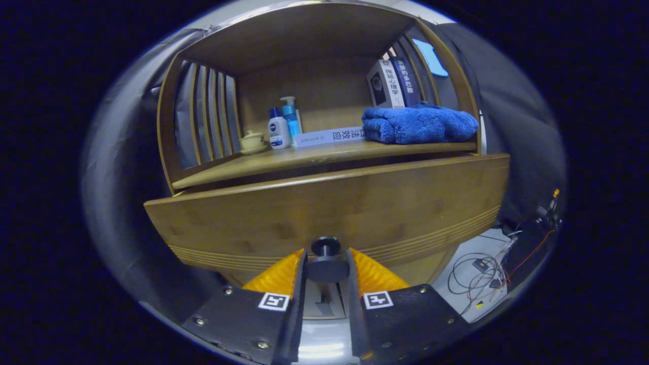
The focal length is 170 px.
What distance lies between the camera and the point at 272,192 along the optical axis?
0.451 feet

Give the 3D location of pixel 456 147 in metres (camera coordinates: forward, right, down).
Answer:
(0.185, 0.190, -0.071)

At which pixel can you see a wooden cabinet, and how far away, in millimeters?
(324, 213), 146 millimeters

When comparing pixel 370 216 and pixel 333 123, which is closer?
pixel 370 216

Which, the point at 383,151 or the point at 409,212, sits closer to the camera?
the point at 409,212

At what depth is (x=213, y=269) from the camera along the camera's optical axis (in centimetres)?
17.5

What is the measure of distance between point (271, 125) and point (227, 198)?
37.0cm

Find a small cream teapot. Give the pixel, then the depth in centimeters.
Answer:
(252, 141), 44.1 centimeters

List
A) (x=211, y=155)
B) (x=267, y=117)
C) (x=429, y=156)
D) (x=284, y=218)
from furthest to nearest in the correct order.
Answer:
(x=267, y=117), (x=211, y=155), (x=429, y=156), (x=284, y=218)

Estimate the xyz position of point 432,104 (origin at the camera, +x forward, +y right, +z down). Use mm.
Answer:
(275, 238, -223)

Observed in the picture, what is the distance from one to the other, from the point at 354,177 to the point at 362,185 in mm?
11

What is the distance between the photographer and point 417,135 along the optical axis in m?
0.187

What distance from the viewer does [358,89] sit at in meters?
0.477

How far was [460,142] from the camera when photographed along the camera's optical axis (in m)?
0.187

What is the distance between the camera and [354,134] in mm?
372

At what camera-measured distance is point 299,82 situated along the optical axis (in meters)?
0.463

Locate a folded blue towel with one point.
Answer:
(418,124)

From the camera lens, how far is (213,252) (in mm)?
167

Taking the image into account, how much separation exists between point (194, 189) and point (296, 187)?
0.201 m

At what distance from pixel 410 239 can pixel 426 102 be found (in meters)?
0.347

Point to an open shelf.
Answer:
(304, 152)
